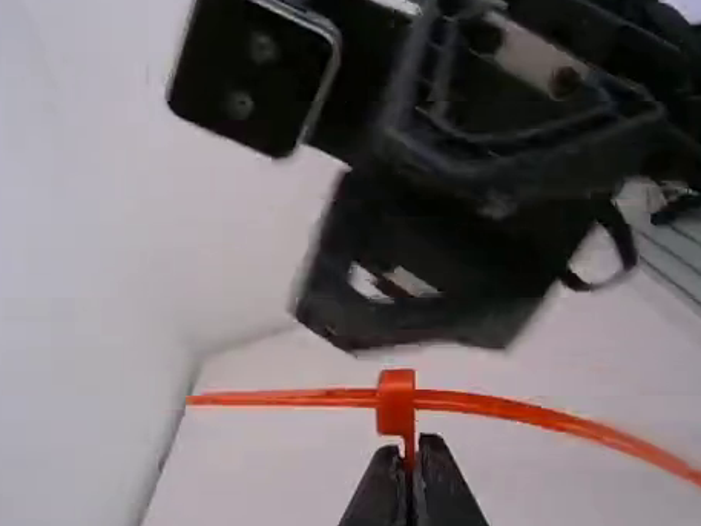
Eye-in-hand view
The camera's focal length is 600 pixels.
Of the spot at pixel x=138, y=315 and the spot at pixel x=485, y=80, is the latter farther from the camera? no
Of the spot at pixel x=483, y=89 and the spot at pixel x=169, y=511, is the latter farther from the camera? yes
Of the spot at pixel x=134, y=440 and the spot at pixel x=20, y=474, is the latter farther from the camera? no
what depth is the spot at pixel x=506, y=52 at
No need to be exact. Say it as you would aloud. one hundred thirty-five millimetres
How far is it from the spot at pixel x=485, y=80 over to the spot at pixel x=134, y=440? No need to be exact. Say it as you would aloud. seven hundred twenty millimetres
